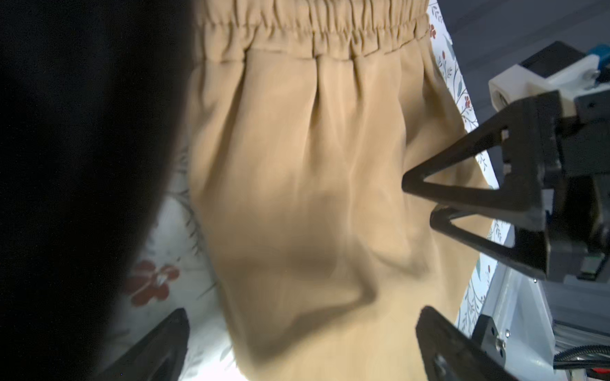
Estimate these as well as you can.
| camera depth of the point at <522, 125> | 4.8 in |
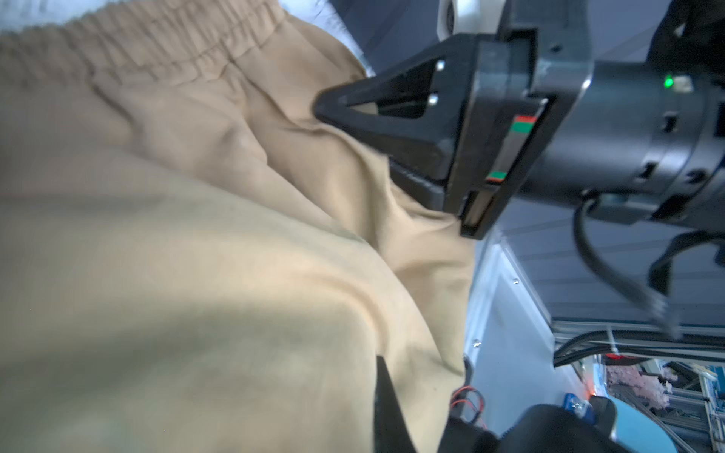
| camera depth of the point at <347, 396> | 2.9 in |
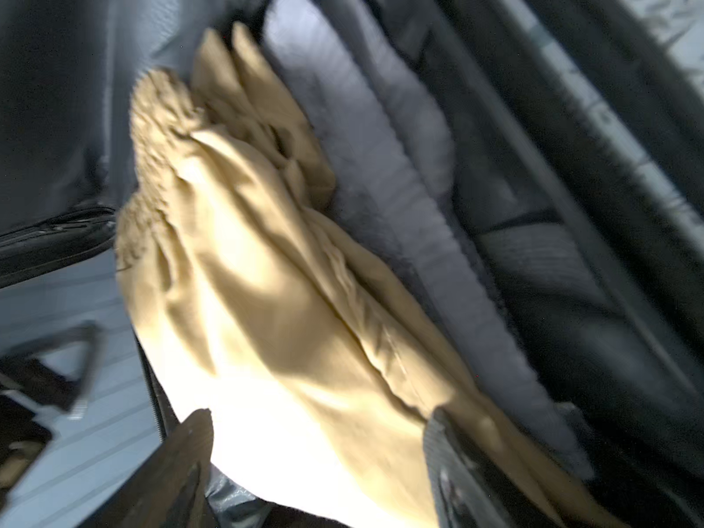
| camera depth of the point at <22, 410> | 7.2 in |
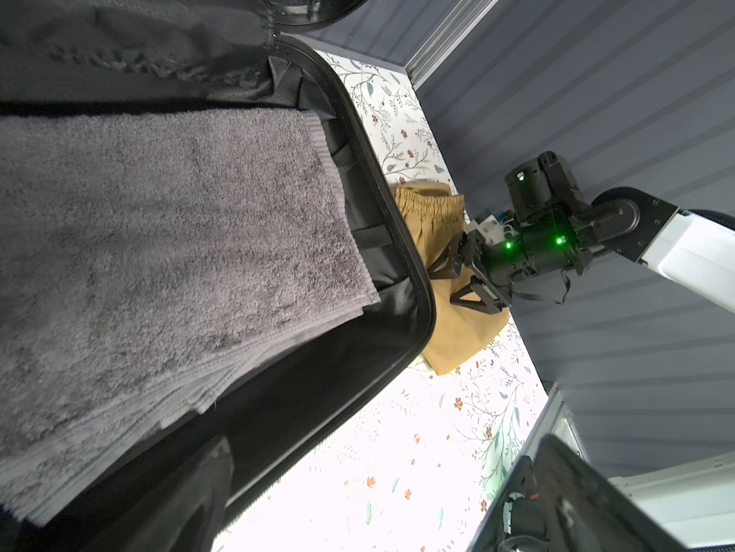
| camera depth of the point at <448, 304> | 19.2 in |
